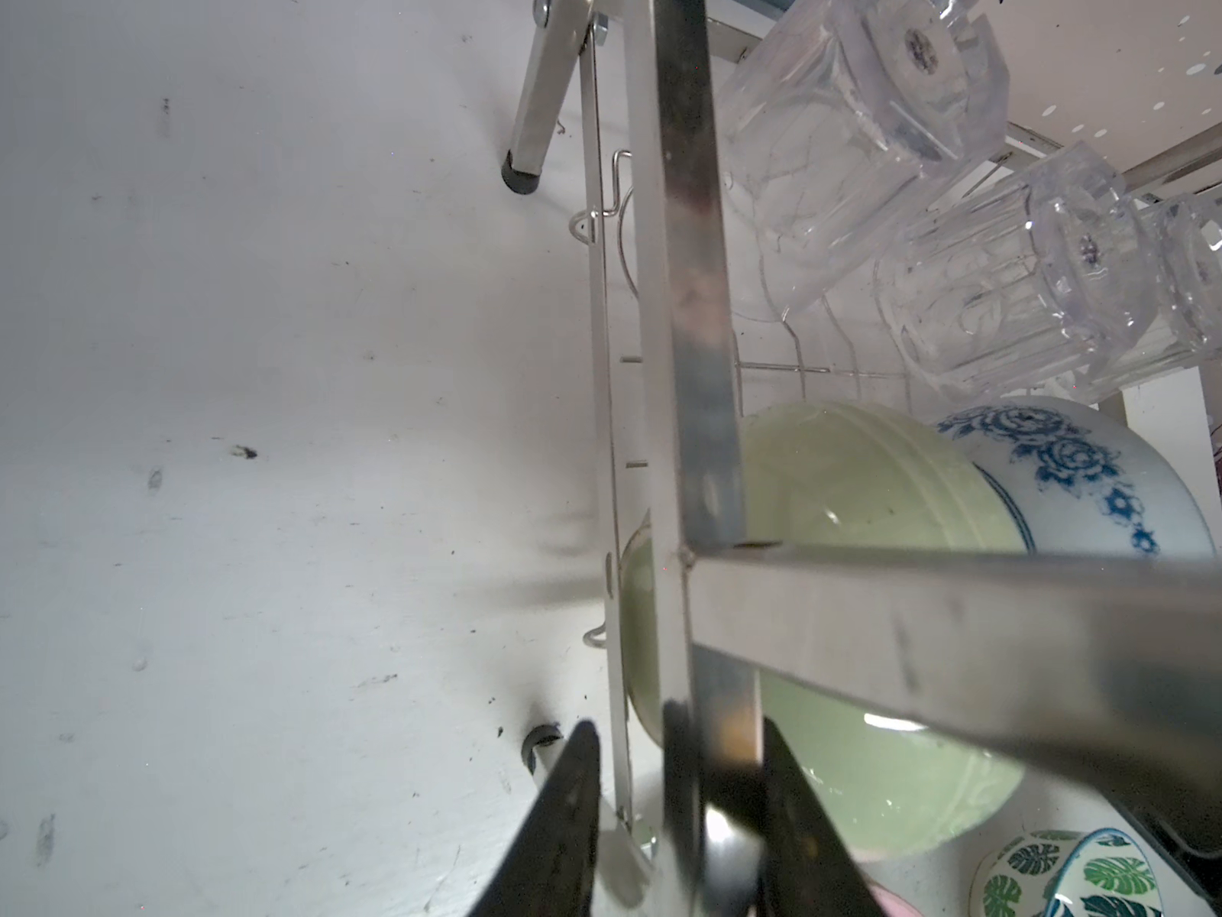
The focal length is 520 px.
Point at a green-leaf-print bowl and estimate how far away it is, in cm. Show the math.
Position in the image: (1057, 873)
Edge pixels: (976, 872), (1152, 872)
Span in pixels = 1152 − 976 = 176 px
True span ≈ 9.4 cm
Distance from the camera = focal length × true span ÷ span in pixels = 520 × 9.4 ÷ 176 = 27.8 cm
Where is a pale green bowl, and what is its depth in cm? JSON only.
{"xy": [853, 475], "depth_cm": 11.5}
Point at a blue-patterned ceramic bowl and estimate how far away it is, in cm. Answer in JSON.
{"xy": [1093, 494], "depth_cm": 14.9}
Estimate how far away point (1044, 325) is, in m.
0.169
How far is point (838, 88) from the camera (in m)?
0.132
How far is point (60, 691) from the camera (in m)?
0.149
